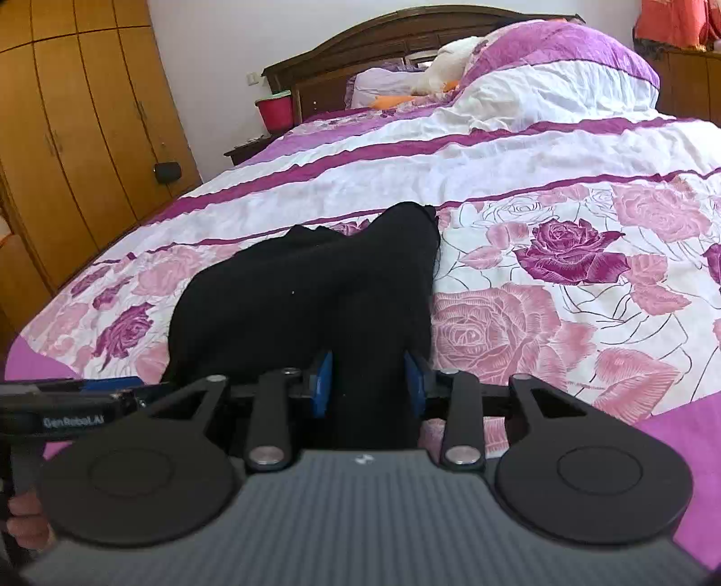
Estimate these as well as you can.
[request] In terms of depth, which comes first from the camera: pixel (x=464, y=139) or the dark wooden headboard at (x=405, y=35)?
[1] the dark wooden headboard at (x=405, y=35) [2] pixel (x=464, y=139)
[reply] [2]
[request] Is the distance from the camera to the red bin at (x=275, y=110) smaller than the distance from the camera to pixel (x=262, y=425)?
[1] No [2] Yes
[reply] [1]
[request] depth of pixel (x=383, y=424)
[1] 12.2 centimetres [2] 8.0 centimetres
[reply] [1]
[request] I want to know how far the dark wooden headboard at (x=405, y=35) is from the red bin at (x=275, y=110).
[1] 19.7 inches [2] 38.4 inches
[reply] [2]
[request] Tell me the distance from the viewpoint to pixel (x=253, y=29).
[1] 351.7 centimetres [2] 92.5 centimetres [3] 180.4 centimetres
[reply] [3]
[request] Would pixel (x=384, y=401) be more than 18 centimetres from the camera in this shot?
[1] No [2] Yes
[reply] [1]
